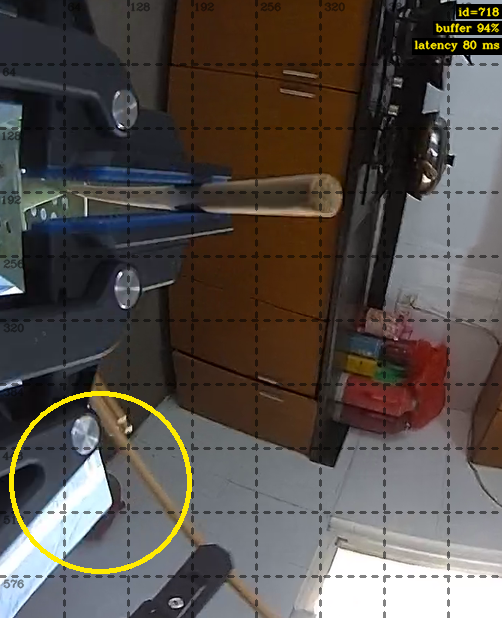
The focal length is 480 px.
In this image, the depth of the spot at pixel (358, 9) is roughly 110 centimetres.
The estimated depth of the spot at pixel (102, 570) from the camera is 156 centimetres.
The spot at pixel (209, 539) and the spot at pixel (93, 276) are 190 centimetres apart.
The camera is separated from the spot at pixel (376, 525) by 179 centimetres.
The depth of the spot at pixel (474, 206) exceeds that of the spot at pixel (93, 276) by 170 centimetres.
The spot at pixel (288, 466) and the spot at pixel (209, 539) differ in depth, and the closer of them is the spot at pixel (209, 539).
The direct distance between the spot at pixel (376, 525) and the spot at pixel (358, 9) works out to 189 centimetres.
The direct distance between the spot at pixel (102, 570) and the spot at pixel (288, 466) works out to 94 centimetres.
